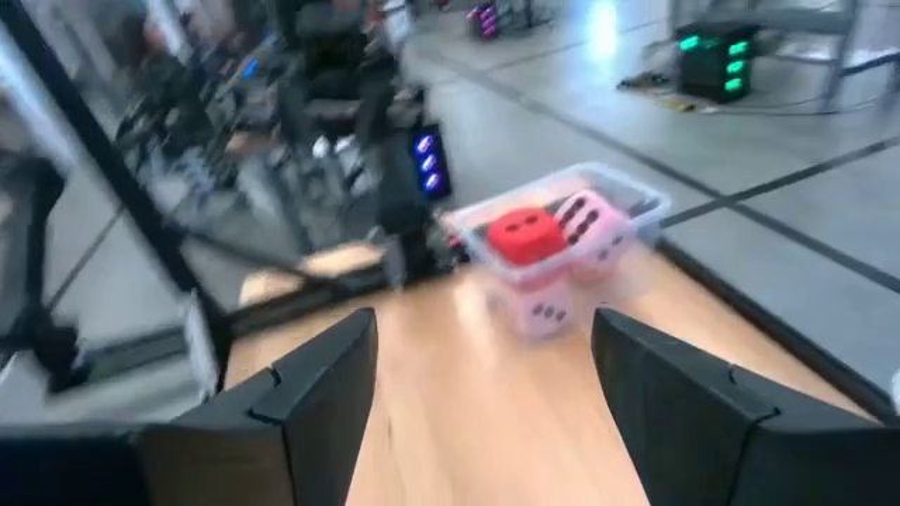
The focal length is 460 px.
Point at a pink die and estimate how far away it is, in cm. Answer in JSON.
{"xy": [595, 224], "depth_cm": 57.5}
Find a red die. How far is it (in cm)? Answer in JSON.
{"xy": [526, 239], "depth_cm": 55.7}
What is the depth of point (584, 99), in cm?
389.2
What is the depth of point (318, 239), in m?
2.306
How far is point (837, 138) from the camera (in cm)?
256.4
